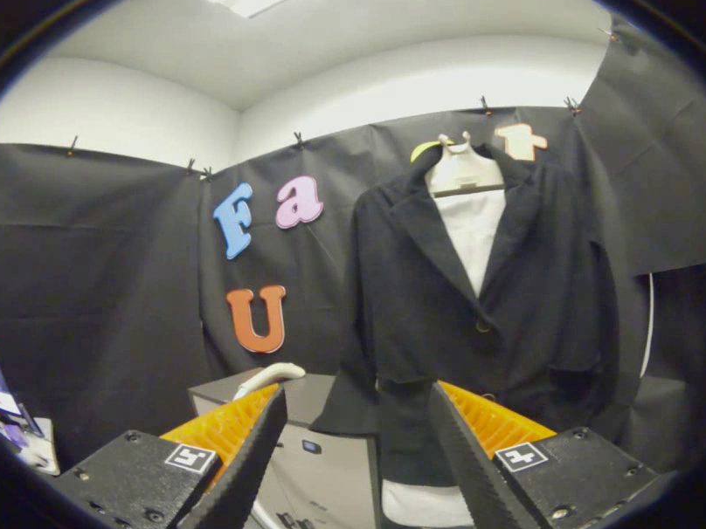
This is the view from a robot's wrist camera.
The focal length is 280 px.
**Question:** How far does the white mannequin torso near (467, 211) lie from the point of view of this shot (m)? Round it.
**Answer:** 0.40 metres

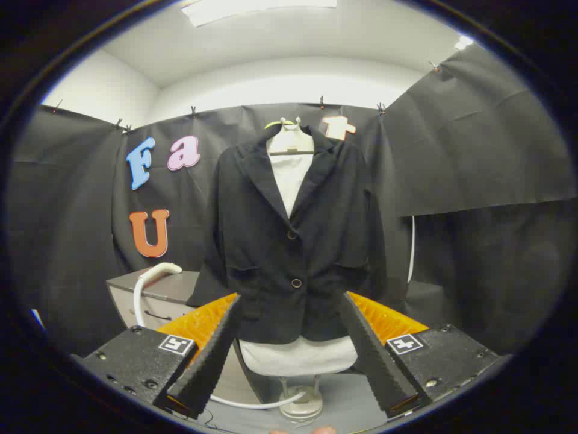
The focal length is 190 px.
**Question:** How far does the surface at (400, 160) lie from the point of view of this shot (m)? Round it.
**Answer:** 0.83 metres

